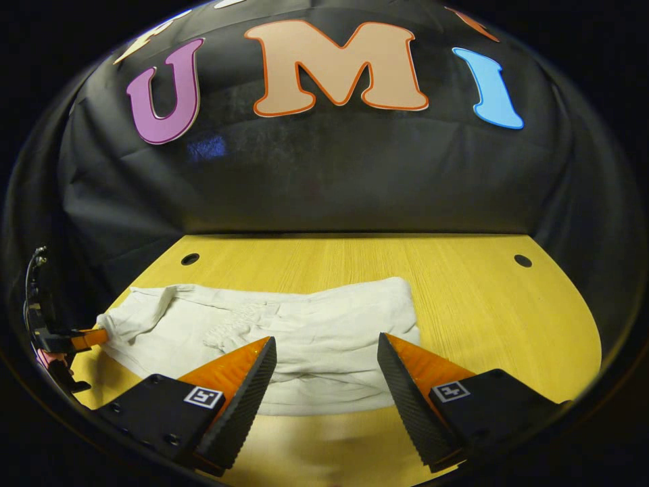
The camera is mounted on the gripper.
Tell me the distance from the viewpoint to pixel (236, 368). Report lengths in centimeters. About 9.4 centimeters
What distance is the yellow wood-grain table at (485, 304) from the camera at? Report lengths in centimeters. About 29.4 centimeters
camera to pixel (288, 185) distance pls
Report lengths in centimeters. About 47.8 centimeters
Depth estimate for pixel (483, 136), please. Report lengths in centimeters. About 33.2 centimeters
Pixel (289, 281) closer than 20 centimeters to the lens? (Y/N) N
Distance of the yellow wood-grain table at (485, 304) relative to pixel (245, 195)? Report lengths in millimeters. About 588 millimeters
